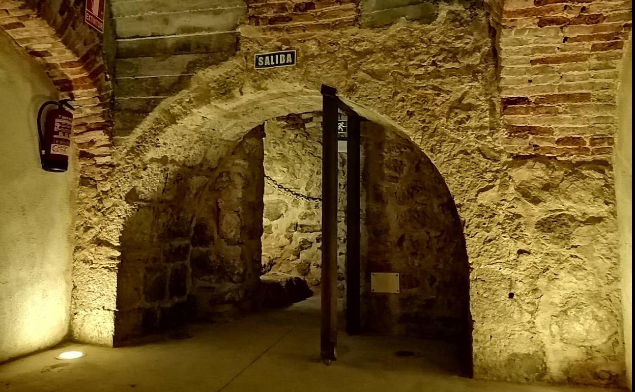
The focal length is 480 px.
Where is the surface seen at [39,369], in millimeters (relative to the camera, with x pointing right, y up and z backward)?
(-1513, -943, -2586)

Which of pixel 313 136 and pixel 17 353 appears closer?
pixel 17 353

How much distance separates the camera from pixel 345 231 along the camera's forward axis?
5438 millimetres

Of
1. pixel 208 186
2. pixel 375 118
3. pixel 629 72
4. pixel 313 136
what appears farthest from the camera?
pixel 313 136

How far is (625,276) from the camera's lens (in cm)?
224

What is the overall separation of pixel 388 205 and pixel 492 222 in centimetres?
111

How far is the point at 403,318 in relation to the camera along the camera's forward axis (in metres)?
3.45

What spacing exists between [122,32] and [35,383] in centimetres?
215

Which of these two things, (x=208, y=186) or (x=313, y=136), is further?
(x=313, y=136)

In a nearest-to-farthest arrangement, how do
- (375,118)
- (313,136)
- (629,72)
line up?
(629,72) < (375,118) < (313,136)

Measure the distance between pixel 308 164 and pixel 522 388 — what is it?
3.88 metres

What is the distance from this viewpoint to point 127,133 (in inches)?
120

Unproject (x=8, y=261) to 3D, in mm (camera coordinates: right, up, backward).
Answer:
(-1736, -370, -2668)

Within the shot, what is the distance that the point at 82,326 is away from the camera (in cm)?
310

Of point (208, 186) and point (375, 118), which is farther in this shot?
point (208, 186)

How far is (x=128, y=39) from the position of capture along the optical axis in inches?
123

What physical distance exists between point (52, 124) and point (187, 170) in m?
0.90

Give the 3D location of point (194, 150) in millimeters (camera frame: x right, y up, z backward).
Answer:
(-869, 321, -3346)

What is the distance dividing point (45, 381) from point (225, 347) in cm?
104

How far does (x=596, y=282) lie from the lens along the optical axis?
2.33 m

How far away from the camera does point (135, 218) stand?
10.2ft

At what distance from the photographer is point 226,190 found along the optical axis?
3.97m

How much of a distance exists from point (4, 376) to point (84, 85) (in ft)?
5.66
